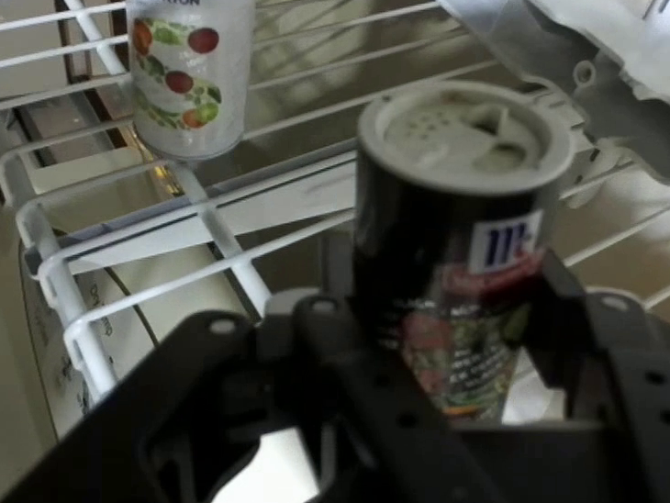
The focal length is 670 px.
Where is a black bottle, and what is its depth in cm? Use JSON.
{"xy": [422, 241], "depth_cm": 12.2}
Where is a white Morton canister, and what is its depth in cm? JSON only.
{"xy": [192, 13], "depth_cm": 19.9}
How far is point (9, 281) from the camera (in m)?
0.520
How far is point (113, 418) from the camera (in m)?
0.095
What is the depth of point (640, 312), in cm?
12.4
